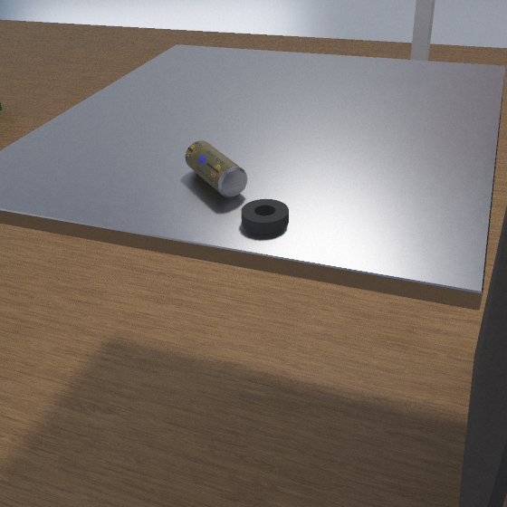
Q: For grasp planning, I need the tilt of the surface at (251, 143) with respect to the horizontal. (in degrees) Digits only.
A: 0
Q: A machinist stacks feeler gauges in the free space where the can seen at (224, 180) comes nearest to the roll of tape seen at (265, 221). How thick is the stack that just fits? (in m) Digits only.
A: 0.054
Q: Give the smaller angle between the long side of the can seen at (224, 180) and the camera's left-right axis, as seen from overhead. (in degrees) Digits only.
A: 60
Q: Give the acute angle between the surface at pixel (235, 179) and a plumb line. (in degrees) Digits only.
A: 0
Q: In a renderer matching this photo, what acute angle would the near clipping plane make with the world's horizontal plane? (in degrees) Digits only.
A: 57
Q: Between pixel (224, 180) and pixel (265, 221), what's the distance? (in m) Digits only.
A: 0.120
